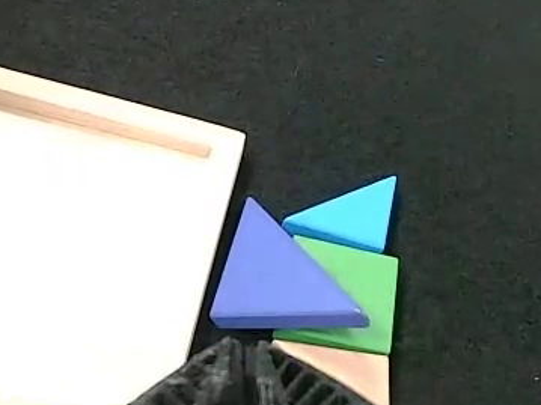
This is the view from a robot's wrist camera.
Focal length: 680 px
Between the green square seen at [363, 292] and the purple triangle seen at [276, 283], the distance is 3 centimetres.
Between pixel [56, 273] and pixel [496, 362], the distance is 14 centimetres.
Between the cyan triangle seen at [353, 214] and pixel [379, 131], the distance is 5 centimetres.
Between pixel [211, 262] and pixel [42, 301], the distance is 5 centimetres.
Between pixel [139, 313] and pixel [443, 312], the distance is 10 centimetres.
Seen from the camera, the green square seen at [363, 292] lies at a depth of 21 centimetres.
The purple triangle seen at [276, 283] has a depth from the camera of 20 centimetres.
